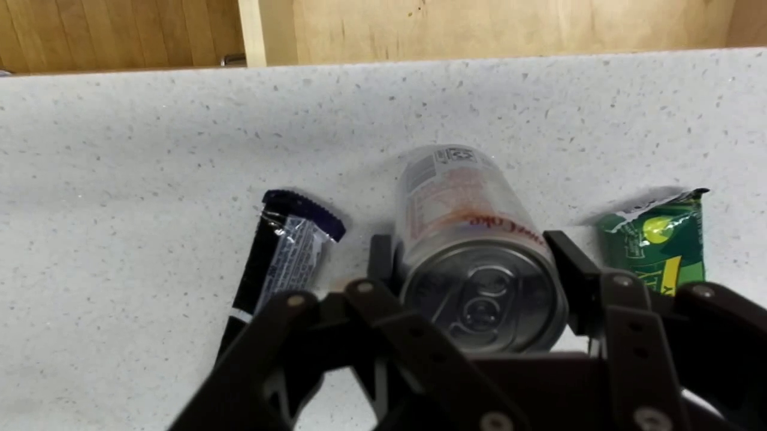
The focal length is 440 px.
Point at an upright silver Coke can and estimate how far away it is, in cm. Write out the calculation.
Position in the image: (476, 254)
Edge pixels: (395, 250), (549, 246)
Size in pixels = sqrt((549 - 395)**2 + (250 - 246)**2) = 154 px
Actual size ~ 5.0 cm
Distance = focal length * actual size / size in pixels = 440 * 5.0 / 154 = 14.3 cm
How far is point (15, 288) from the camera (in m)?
0.266
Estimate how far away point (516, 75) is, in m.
0.216
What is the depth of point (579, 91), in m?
0.219
